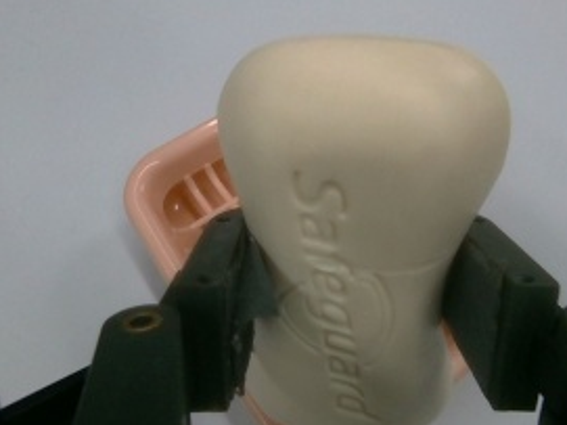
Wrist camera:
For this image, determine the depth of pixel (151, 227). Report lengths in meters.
I'd say 0.157 m.
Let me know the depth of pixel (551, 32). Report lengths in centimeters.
I'd say 22.8 cm.
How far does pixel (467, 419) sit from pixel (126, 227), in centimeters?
They're about 14.7 cm apart.
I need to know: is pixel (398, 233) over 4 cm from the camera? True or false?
True
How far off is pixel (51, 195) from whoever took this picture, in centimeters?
It's roughly 19.6 cm from the lens.
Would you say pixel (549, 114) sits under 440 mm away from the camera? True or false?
True
